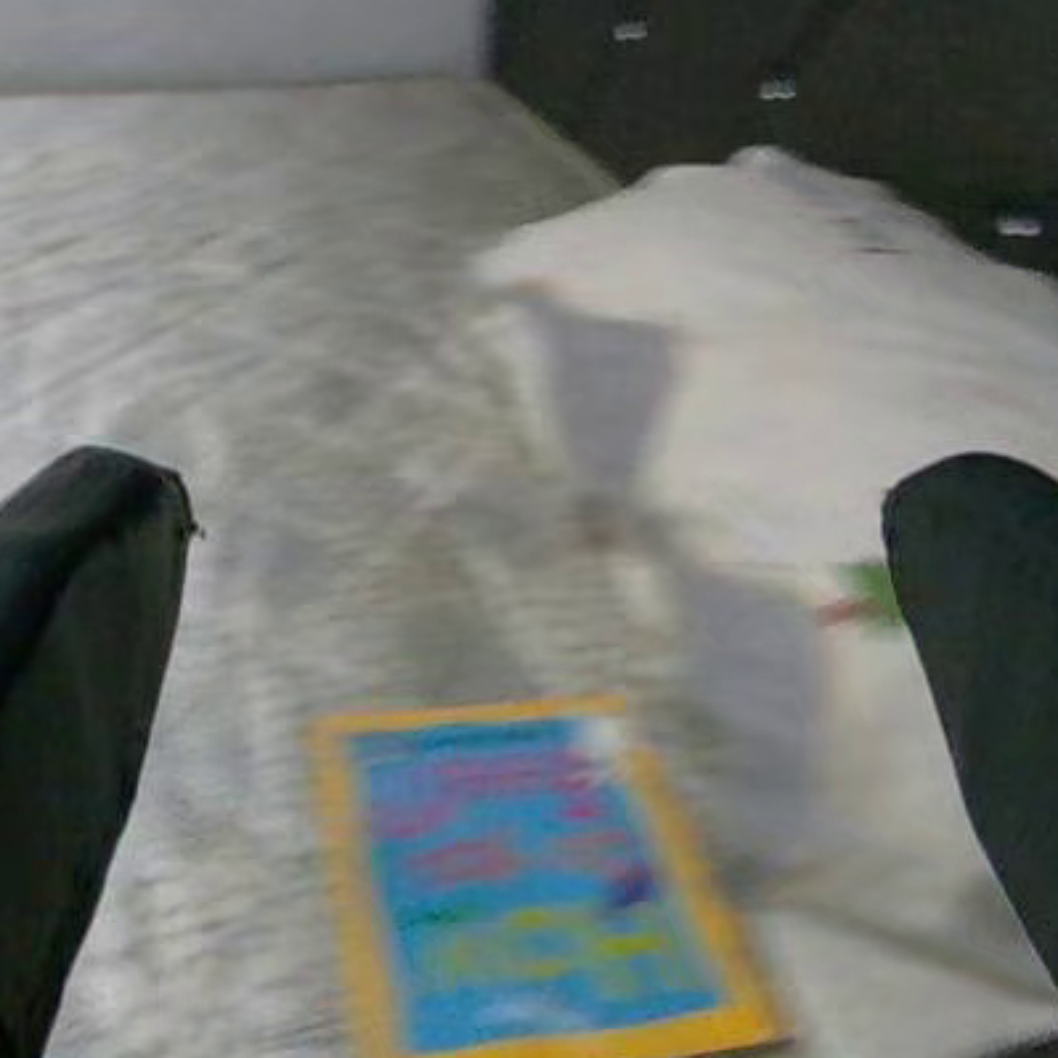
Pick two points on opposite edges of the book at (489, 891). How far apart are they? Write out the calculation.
Physical size ≈ 15.7 cm
Edge pixels: (344, 913), (698, 860)
Size in the image = sqrt((698 - 344)^2 + (913 - 860)^2) = 358 px
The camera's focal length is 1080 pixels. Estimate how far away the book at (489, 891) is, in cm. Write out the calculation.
Distance = focal length * physical size / size in the image = 1080 * 15.7 / 358 = 47.4 cm
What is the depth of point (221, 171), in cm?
116.2
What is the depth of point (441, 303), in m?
0.93
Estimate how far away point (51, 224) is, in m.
1.02
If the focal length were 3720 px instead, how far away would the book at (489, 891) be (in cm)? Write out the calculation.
Distance = focal length * physical size / size in the image = 3720 * 15.7 / 358 = 163.1 cm
